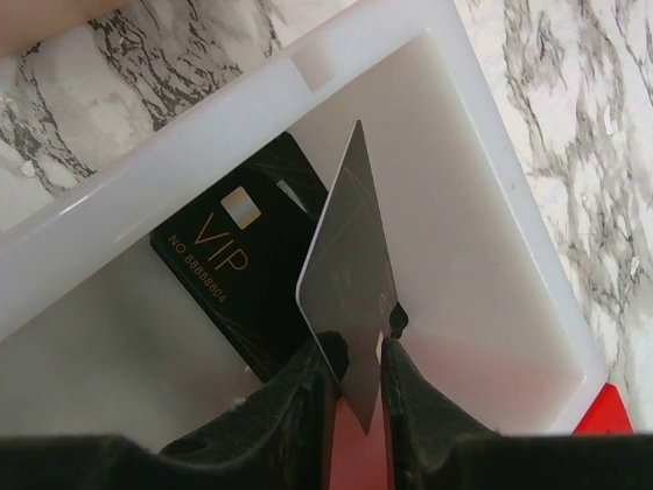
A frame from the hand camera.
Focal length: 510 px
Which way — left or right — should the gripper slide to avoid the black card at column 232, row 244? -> Right.
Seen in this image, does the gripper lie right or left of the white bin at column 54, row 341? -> Right.
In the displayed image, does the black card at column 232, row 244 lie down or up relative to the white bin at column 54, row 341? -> Up.
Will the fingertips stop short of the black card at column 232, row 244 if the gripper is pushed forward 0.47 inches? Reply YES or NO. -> YES.
